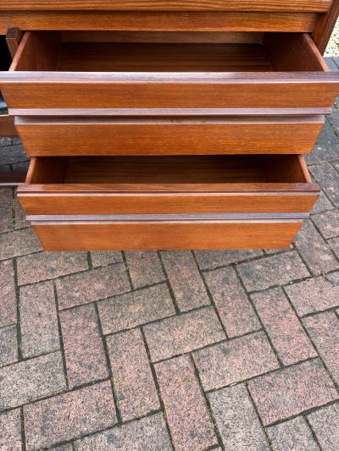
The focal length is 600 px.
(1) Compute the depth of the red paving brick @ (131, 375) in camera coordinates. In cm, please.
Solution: Roughly 116.0 cm.
